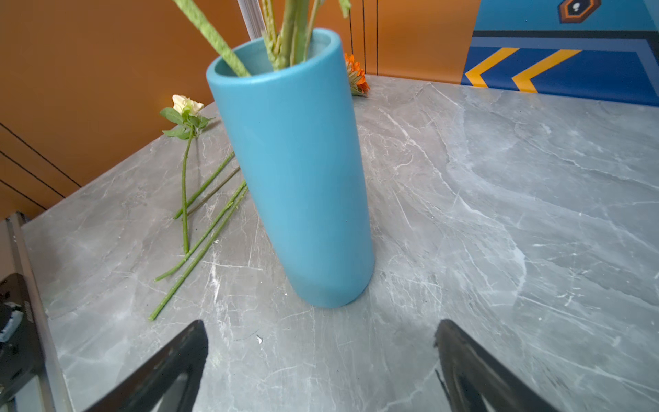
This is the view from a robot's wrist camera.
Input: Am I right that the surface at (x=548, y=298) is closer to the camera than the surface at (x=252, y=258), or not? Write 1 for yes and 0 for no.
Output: 1
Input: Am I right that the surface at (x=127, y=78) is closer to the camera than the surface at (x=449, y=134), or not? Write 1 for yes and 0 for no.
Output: 0
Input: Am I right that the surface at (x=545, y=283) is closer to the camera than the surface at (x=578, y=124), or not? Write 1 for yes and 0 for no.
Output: 1
